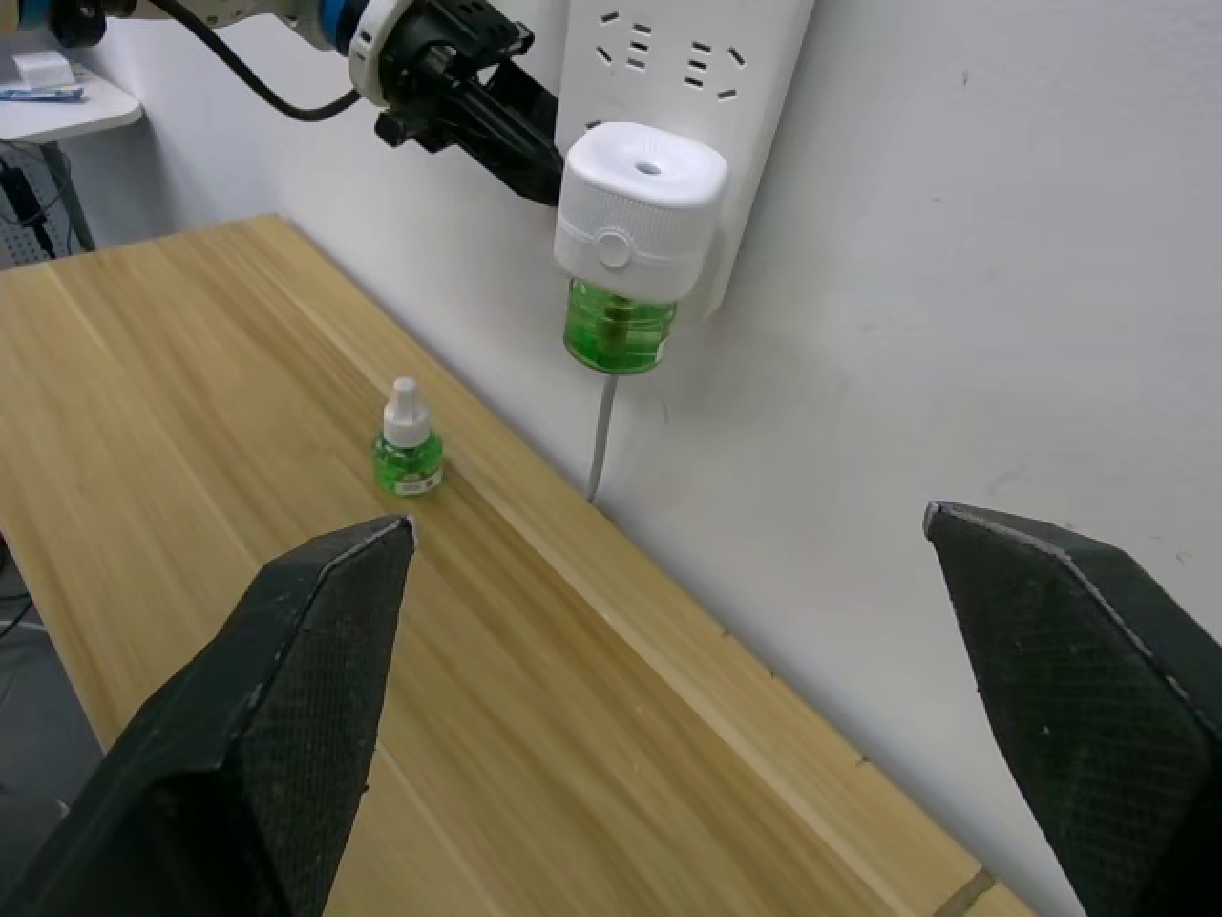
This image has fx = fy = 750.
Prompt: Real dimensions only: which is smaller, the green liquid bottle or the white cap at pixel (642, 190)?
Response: The green liquid bottle

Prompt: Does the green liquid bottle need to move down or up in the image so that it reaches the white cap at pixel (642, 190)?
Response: Up

